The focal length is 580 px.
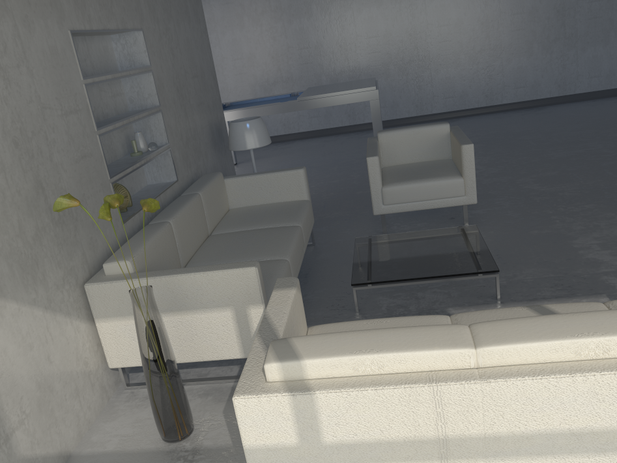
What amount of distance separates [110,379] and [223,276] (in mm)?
832

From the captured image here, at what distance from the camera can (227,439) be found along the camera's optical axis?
2.33m

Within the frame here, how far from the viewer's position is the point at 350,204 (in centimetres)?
520

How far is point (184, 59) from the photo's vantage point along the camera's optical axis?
4.35 m

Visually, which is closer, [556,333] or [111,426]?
[556,333]

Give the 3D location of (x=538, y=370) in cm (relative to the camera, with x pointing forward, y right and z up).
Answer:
(146, 58, -35)

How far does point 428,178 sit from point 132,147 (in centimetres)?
206

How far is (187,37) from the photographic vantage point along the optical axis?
14.7 ft

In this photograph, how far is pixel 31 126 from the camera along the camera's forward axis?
2.37 m

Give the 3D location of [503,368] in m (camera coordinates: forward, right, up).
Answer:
(1.49, 0.50, -0.35)

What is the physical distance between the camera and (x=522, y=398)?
1459 millimetres

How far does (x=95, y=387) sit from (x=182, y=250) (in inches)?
35.4

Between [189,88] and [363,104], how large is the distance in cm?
464

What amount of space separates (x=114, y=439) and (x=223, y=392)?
50 centimetres

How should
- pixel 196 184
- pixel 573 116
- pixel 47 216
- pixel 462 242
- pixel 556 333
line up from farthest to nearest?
pixel 573 116 > pixel 196 184 > pixel 462 242 > pixel 47 216 > pixel 556 333

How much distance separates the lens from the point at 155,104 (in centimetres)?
377

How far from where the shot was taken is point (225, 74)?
8.68 metres

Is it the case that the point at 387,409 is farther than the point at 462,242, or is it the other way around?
the point at 462,242

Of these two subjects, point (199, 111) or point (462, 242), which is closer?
point (462, 242)

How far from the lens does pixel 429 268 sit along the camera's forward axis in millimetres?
3135

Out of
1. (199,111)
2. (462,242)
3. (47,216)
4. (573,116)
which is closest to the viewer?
(47,216)

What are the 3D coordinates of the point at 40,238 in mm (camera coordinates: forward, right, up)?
(2342, -1092, -30)

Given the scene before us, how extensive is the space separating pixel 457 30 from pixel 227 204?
17.9 ft
